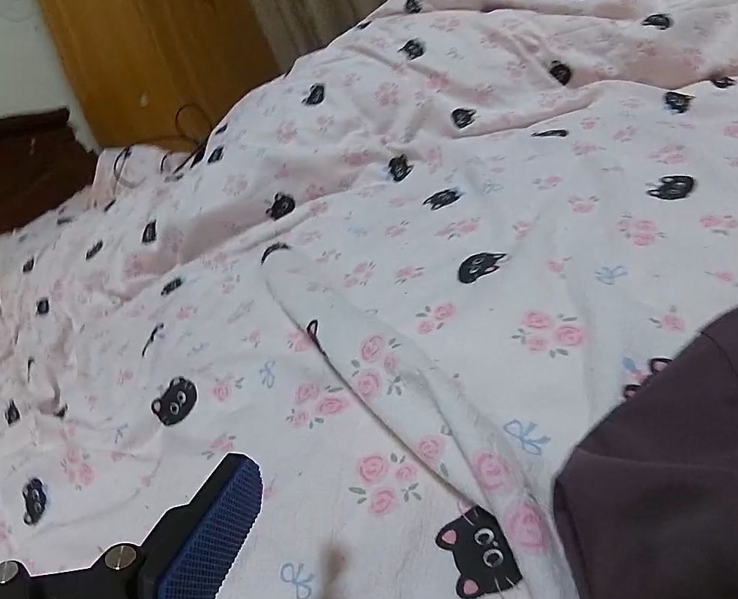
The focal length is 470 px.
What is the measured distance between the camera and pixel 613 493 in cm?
8.9

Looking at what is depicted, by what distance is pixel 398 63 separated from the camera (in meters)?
0.476

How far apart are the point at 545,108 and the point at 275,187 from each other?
0.934 ft

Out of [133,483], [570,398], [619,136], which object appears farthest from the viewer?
[619,136]

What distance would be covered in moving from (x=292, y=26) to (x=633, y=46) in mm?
1588

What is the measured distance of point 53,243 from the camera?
2.092 feet

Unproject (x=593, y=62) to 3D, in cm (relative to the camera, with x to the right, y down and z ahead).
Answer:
(22.2, -25.3, 39.7)

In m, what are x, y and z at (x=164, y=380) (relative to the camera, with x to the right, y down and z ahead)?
(-0.138, 0.051, 0.286)

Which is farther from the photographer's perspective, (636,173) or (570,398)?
(636,173)

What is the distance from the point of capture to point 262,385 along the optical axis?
0.238m

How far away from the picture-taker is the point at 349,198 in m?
0.432

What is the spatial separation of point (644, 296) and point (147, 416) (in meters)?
0.278

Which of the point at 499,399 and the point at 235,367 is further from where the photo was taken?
the point at 235,367

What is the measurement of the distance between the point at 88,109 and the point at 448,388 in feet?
5.366

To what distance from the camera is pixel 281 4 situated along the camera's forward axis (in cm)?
154.7

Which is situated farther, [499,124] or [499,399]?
[499,124]

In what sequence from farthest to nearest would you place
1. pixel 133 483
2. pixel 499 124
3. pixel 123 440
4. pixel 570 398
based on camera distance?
1. pixel 499 124
2. pixel 123 440
3. pixel 133 483
4. pixel 570 398

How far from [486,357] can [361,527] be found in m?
0.083

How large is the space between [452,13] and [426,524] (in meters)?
0.546

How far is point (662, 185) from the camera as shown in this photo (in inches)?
9.13

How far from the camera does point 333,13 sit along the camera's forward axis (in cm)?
151.9

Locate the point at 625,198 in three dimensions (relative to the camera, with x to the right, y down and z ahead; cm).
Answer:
(14.7, -6.2, 23.7)

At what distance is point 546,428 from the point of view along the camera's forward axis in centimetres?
14.1
